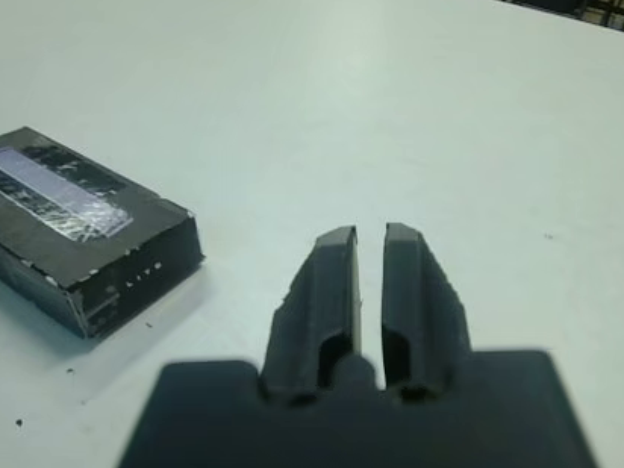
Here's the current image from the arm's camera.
- How far away from the viewer does the surface at x=177, y=182 sit? A rough figure will do.
- 25 cm
- How far away does the surface at x=103, y=185 sit from the point where this was shot? A rough figure will do.
- 20 cm
- How far into the scene is the surface at x=90, y=374, counting from the camera? A rough figure will do.
- 16 cm
- Which of the surface at x=87, y=270 and the surface at x=411, y=336 is the camera farther from?
- the surface at x=87, y=270
